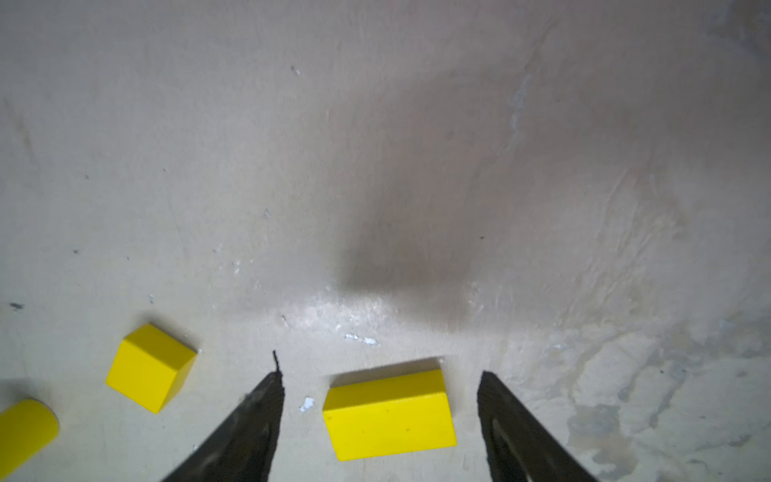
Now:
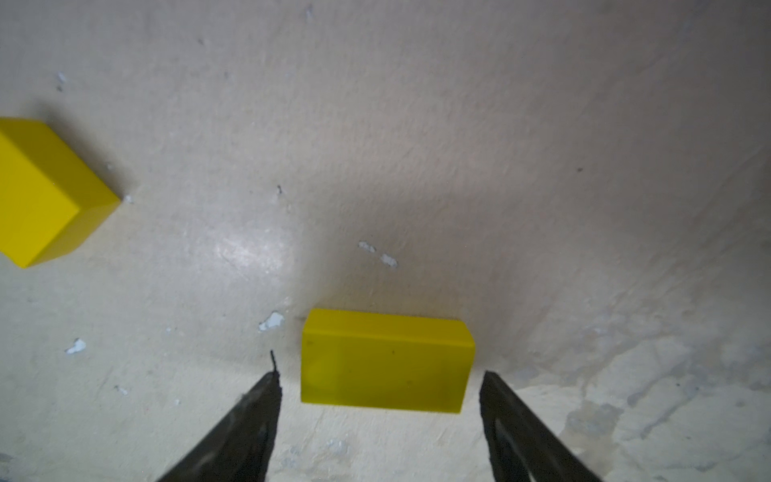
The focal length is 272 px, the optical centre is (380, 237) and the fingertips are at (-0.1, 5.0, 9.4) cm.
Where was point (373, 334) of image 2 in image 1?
[370, 401]
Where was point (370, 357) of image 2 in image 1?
[373, 418]
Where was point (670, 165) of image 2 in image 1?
[553, 210]
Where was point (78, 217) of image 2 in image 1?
[177, 376]
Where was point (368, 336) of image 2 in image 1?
[366, 404]
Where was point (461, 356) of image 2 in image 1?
[437, 402]
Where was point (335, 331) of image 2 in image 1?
[344, 405]
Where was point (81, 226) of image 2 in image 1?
[179, 377]
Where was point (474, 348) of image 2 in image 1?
[448, 393]
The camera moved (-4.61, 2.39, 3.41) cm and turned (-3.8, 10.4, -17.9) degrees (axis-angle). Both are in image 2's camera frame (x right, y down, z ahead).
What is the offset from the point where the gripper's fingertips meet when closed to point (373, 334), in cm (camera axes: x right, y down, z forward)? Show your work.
In image 1: (370, 401)
Lens distortion: small
Without the rotation = (370, 401) rotated by (3.8, -10.4, 17.9) degrees = (274, 365)
Disparity in x = 274 - 373 = -99 px
Pixels from centre = 274 - 380 = -106 px
Depth = (focal length × move right - pixels from centre × move ahead) / disparity = (272 × (-4.61) - (-106) × 3.41) / (-99) = (-1253.92 - (-361.46)) / (-99) = -892.46 / (-99) = 9.0 cm
Right of the camera ≈ -0.2 cm
Down from the camera ≈ 3.0 cm
Offset = (right, down, depth) - fingertips = (-0.2, 3.0, 9.0) - (-0.1, 5.0, 9.4) = (-0.1, -2.0, -0.4) cm
Would closing now pinch that exact spot? no
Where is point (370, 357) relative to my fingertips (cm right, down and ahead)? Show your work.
In image 1: (373, 418)
Lens distortion: small
Without the rotation = (373, 418) rotated by (3.8, -10.4, 17.9) degrees = (272, 381)
Disparity in x = 272 - 370 = -98 px
Pixels from centre = 272 - 380 = -108 px
Depth = (focal length × move right - pixels from centre × move ahead) / disparity = (272 × (-4.61) - (-108) × 3.41) / (-98) = (-1253.92 - (-368.28)) / (-98) = -885.64 / (-98) = 9.0 cm
Right of the camera ≈ -0.3 cm
Down from the camera ≈ 3.7 cm
Offset = (right, down, depth) - fingertips = (-0.3, 3.7, 9.0) - (-0.1, 5.0, 9.4) = (-0.2, -1.3, -0.4) cm
Would closing now pinch that exact spot? maybe
